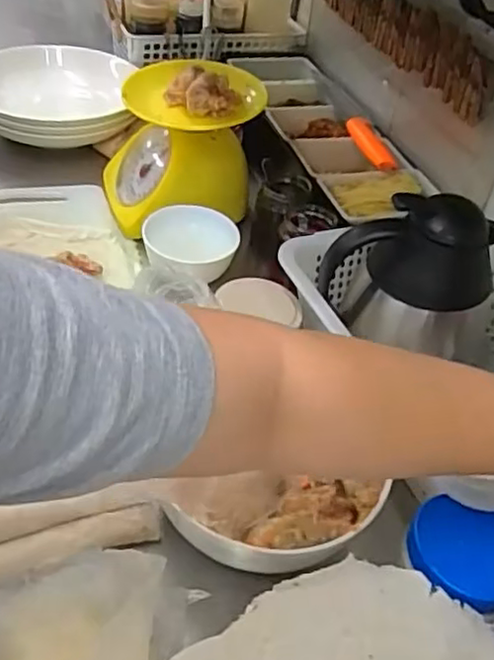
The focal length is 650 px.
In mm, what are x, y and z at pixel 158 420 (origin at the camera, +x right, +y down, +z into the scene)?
(-34, 34, 251)

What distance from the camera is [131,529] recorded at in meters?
0.497

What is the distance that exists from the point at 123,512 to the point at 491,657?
259mm

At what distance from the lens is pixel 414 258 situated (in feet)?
1.826

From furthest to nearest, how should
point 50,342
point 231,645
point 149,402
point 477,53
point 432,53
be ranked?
1. point 432,53
2. point 477,53
3. point 231,645
4. point 149,402
5. point 50,342

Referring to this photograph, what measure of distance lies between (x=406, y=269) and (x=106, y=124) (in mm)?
483

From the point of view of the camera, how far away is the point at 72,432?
9.06 inches

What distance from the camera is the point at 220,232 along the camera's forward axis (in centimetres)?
71.9

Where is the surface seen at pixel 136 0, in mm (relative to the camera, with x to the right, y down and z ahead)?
(-171, -509, 951)

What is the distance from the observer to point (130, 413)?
0.786 feet

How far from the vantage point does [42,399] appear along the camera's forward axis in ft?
0.712

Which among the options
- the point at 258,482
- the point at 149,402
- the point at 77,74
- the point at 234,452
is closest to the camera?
the point at 149,402

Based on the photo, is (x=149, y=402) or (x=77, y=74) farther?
(x=77, y=74)

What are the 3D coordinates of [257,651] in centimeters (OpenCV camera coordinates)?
(0.4, 16.4, 35.3)

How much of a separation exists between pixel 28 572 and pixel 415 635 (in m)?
0.263

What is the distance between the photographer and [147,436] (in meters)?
0.252

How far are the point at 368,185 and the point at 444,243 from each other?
9.17 inches

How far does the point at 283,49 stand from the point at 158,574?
87.2 centimetres

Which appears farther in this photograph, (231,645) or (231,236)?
(231,236)

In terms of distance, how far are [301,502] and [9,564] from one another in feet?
0.685

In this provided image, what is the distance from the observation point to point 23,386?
210 millimetres

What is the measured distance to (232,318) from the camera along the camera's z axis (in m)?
0.296
